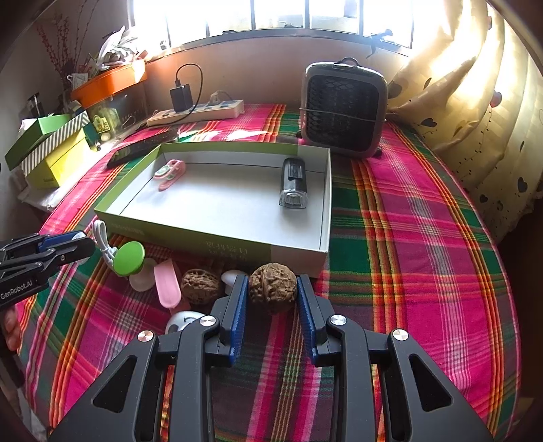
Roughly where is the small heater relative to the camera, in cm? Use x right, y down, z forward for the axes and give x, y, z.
(9.3, -16.3, 21.6)
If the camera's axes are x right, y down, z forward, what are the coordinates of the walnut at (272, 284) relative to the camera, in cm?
(0.1, 2.9, 10.6)
